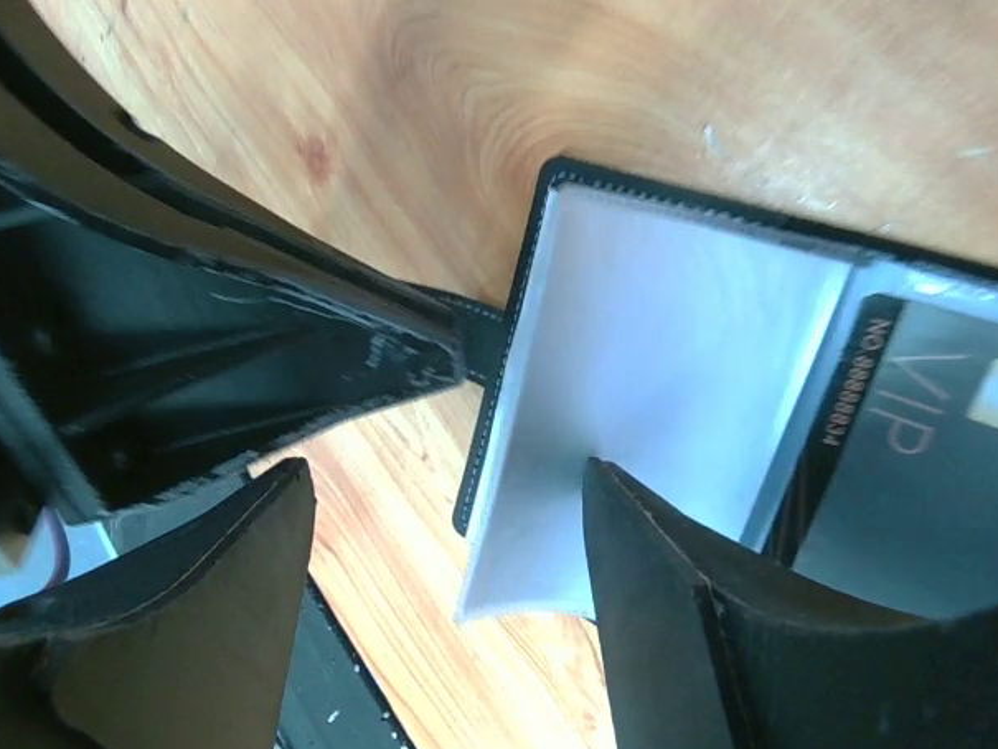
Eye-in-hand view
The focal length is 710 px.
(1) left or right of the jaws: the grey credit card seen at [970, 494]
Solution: Right
